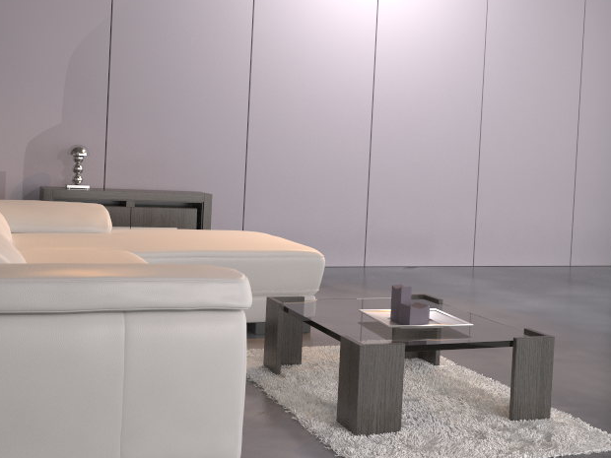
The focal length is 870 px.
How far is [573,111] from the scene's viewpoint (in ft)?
24.5

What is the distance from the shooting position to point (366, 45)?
673cm

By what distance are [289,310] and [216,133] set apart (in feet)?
11.0

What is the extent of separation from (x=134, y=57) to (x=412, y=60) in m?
2.17

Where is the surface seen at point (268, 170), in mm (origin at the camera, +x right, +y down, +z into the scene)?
(-273, -436, 6554)

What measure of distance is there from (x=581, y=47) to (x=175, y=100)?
3.60 metres

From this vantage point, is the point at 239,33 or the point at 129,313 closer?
the point at 129,313

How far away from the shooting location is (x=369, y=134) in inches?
268

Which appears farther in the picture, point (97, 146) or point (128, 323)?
point (97, 146)

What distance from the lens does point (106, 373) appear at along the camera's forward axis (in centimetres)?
204

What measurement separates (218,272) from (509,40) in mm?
5613

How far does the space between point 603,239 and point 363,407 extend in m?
5.69

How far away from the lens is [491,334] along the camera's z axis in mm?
2883

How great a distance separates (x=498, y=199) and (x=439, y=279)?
1.29 metres

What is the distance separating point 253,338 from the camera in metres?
4.02

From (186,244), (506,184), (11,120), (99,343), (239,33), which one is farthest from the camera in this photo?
(506,184)

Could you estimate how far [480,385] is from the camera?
10.6 feet

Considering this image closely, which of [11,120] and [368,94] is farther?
[368,94]

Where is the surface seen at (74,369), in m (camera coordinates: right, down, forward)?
(-0.51, 0.31, 2.01)

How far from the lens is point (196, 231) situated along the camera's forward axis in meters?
4.65

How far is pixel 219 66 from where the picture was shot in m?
6.36

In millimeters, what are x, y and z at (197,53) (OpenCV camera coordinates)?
(-771, -1259, 6294)

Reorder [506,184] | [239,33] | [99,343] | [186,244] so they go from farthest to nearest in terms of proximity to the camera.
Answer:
[506,184]
[239,33]
[186,244]
[99,343]
